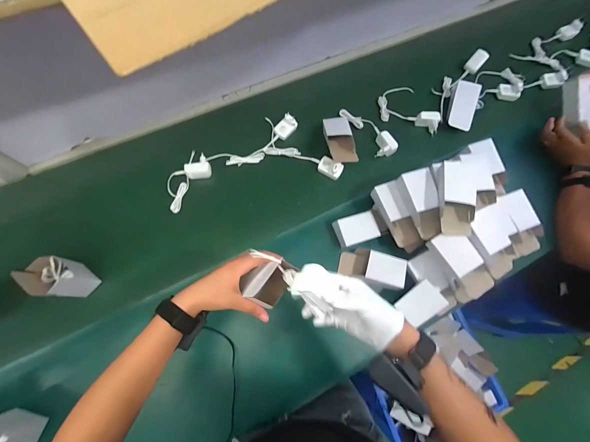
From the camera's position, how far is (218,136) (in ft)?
2.557

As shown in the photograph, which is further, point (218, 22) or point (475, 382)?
point (475, 382)

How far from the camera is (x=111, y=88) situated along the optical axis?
24.18 inches

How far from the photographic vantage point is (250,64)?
2.495ft

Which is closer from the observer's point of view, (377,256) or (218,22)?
(218,22)

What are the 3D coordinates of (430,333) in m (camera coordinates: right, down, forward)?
(0.443, 0.368, 0.915)

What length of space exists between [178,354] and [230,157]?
1.641ft

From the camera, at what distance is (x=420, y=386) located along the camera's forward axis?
0.319m

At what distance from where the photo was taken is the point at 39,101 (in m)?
0.563

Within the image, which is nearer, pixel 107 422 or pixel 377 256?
pixel 107 422

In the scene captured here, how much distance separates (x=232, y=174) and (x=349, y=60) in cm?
49.6

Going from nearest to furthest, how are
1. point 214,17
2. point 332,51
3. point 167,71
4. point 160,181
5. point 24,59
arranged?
point 214,17 < point 24,59 < point 167,71 < point 160,181 < point 332,51

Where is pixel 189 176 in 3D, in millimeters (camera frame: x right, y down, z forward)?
(-260, -109, 694)

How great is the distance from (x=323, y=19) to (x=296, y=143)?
0.335 metres

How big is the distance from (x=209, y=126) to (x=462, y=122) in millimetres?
701

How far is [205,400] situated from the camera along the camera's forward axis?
65.5cm

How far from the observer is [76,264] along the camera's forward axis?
57.8cm

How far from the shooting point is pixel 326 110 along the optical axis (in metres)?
0.795

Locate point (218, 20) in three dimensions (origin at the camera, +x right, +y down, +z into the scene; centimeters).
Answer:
(-7.8, -20.5, 28.6)

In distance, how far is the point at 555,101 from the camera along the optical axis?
83.1 centimetres

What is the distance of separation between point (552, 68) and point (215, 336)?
51.32 inches

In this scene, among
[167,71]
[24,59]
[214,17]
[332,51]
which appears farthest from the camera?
[332,51]

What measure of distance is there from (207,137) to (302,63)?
35.4 cm
